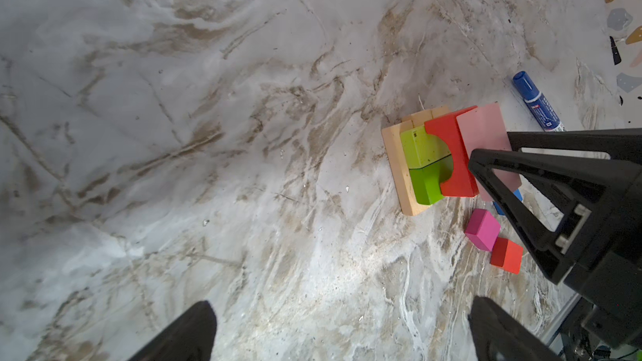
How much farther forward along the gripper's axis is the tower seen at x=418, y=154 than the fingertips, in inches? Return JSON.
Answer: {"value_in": 5.2}
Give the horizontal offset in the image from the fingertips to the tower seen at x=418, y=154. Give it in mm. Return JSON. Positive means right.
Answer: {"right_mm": 62}
